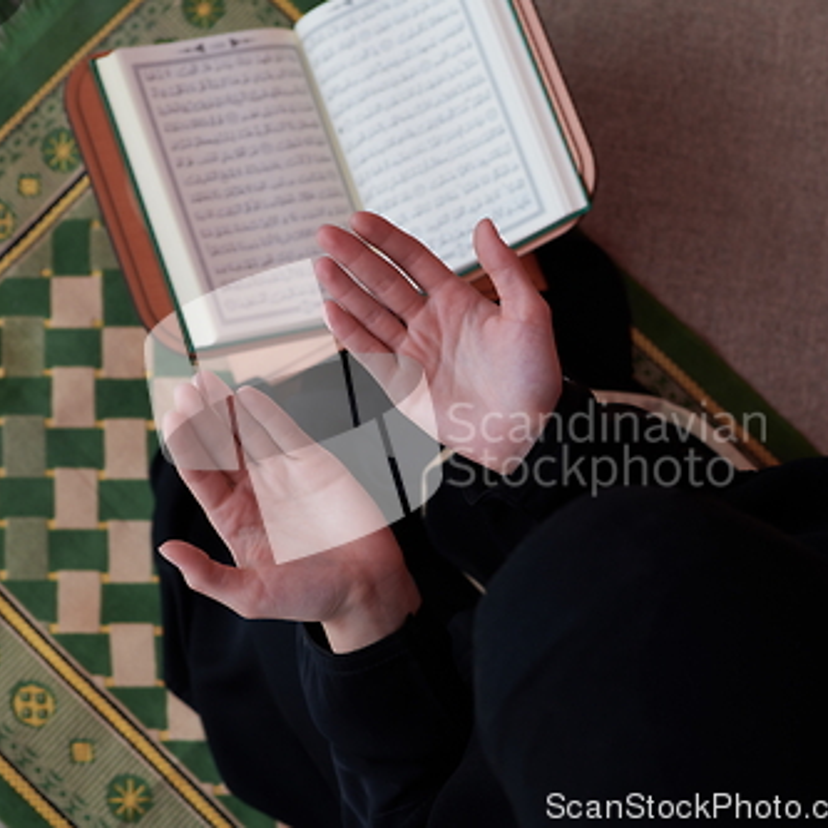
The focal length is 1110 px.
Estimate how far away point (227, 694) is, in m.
0.750
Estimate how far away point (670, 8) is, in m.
1.009
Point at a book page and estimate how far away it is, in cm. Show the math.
Location: (230, 172)
Edge pixels: (195, 41), (272, 331)
Apparent span = √((272 − 195)² + (331 − 41)²) = 300 px
Actual span ≈ 20.0 cm
Distance = focal length × actual span ÷ apparent span = 1110 × 20.0 ÷ 300 = 74.0 cm
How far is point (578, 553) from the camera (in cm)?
45.3
